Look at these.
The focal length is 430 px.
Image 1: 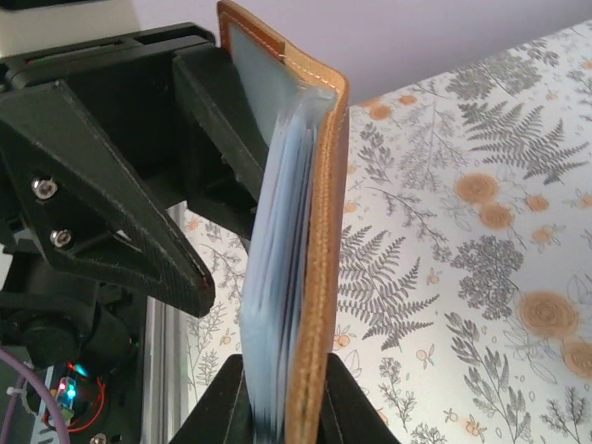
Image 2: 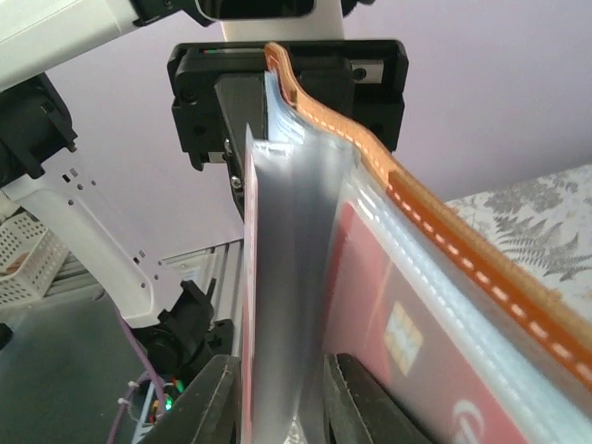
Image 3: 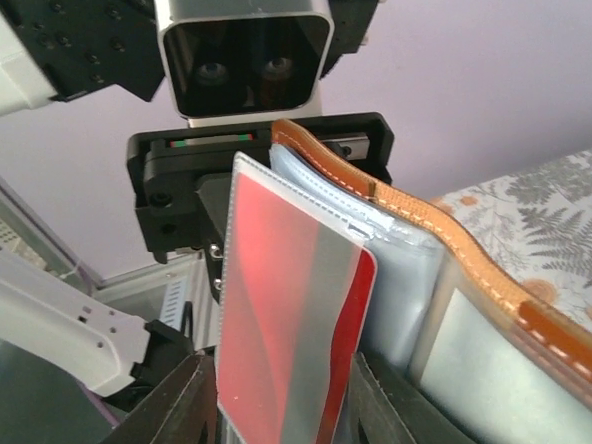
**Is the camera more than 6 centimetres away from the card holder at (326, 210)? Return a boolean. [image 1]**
true

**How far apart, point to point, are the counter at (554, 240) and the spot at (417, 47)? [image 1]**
~32.4 centimetres

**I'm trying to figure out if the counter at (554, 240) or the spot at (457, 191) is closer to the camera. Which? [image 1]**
the counter at (554, 240)

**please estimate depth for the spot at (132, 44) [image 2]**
~62.1 centimetres

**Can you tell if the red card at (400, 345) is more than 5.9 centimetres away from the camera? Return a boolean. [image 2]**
true

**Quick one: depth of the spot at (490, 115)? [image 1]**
~50.6 centimetres

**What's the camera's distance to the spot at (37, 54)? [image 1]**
~13.4 centimetres

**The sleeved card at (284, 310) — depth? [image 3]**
~10.8 centimetres

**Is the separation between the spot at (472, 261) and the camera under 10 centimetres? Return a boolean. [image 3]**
true

